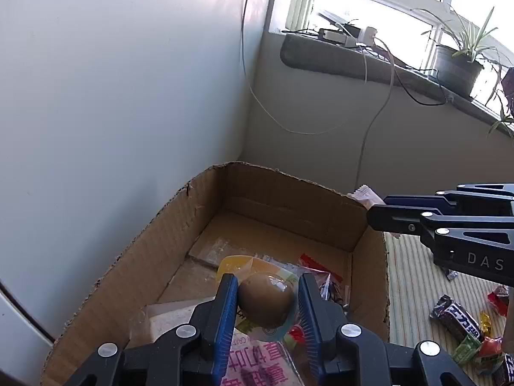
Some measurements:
What gripper opening do I need for the brown egg-shaped snack, in cm?
Answer: 2.5
closest to cam between the striped cloth and the brown egg-shaped snack?
Answer: brown egg-shaped snack
Distance, the striped cloth seen at [417, 281] to the brown egg-shaped snack seen at [264, 297], in cm?
Answer: 23.4
